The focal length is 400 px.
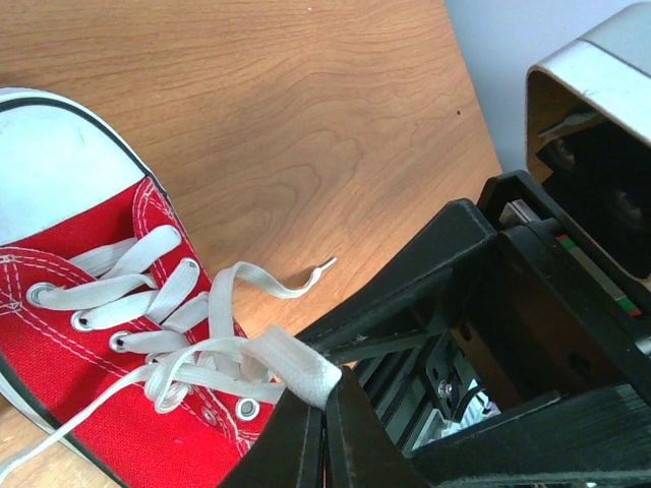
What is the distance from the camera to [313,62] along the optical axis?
311 millimetres

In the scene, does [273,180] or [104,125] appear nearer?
[104,125]

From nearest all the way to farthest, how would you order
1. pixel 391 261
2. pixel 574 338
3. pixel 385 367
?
pixel 574 338
pixel 391 261
pixel 385 367

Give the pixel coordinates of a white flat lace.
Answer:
(301, 370)

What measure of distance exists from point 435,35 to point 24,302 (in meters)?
0.489

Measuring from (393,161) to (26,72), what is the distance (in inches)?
10.93

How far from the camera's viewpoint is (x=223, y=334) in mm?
151

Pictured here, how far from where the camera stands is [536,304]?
0.118 meters

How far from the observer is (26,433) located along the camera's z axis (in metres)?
0.159

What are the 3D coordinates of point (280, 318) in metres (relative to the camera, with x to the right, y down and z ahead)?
(-0.027, 0.047, 0.256)

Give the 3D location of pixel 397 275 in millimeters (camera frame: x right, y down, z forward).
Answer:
(24, 9, 126)

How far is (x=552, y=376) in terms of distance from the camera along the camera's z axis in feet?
0.414

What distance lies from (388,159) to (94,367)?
11.35 inches

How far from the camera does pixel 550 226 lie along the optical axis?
125 millimetres

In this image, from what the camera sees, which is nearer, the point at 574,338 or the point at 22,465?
the point at 574,338

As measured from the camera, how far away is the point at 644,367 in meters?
0.097

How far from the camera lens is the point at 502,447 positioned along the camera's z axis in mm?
94

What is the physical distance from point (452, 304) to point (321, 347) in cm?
5.5
